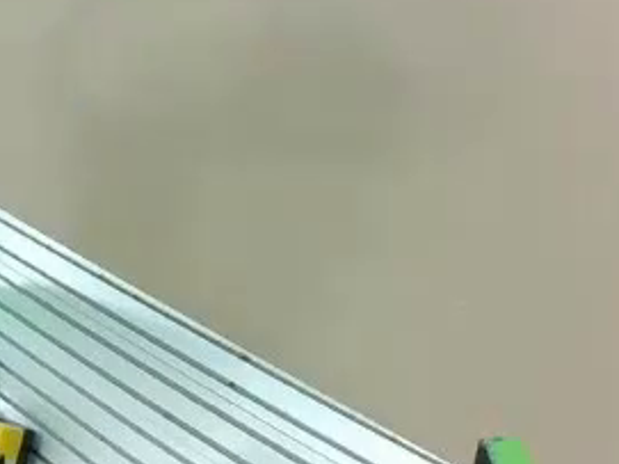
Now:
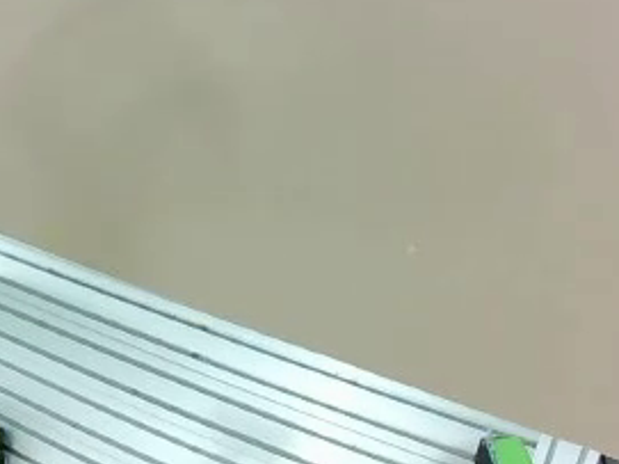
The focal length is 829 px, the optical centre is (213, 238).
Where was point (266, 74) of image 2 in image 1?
[331, 97]
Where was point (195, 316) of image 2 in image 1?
[239, 345]
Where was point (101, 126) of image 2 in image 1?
[158, 136]
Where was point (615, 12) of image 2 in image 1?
out of view
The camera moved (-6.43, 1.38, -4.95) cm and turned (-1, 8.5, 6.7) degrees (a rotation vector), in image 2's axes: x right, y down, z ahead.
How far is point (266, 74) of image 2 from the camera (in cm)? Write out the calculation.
Match in image 1: (331, 97)
Lens distortion: small
With the camera's turn undone = (331, 97) rotated by (1, -8.5, -6.7) degrees = (190, 78)
Shift in x = 190 - 266 = -76 px
Pixels from centre = 190 - 213 = -23 px
Depth = (focal length * move right - pixels from centre * move ahead) / shift = (829 * (-6.43) - (-23) * (-4.95)) / (-76) = (-5330.47 - 113.85) / (-76) = -5444.32 / (-76) = 71.6 cm
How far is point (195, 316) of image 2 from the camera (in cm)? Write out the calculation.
Match in image 1: (239, 345)
Lens distortion: small
With the camera's turn undone = (239, 345) rotated by (1, -8.5, -6.7) degrees = (127, 334)
Shift in x = 127 - 195 = -68 px
Pixels from centre = 127 - 213 = -86 px
Depth = (focal length * move right - pixels from centre * move ahead) / shift = (829 * (-6.43) - (-86) * (-4.95)) / (-68) = (-5330.47 - 425.7) / (-68) = -5756.17 / (-68) = 84.6 cm
